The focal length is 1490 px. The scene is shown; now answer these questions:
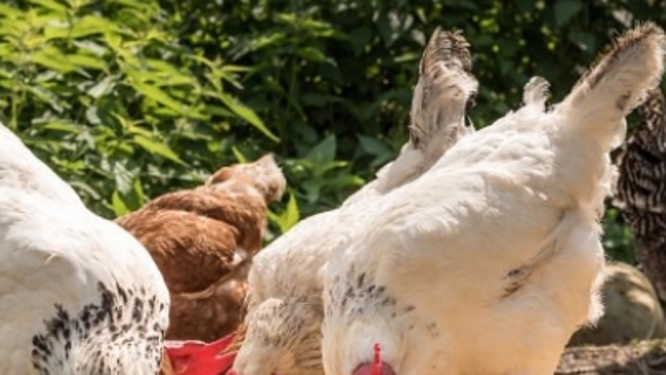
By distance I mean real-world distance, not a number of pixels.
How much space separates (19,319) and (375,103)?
5264 millimetres

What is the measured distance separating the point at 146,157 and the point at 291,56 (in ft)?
5.11

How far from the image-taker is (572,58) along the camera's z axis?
33.2 feet

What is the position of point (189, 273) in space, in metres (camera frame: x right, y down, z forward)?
(-0.62, 0.38, 6.54)

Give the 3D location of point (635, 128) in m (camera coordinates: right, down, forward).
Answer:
(1.85, -0.37, 9.00)

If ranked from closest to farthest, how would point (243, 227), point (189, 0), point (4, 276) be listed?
point (4, 276) < point (243, 227) < point (189, 0)

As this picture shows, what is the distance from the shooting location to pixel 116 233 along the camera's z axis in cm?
503

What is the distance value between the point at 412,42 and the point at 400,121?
53cm

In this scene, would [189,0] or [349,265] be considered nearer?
[349,265]

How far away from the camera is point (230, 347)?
5908mm

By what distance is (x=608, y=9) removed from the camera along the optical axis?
32.6 feet

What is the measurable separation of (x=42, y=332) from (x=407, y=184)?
1.74 meters

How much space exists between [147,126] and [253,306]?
9.99ft

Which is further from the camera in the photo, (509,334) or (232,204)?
(232,204)

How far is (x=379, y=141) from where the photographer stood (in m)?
9.38

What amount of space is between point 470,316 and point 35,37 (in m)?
4.17

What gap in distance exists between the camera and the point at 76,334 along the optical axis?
4.61 m

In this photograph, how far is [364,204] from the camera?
6.14 m

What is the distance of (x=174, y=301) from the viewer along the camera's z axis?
6497 mm

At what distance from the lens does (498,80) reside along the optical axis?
9.97 metres

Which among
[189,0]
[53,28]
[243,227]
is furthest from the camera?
[189,0]

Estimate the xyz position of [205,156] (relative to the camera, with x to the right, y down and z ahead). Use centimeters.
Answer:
(-74, -18, 880)
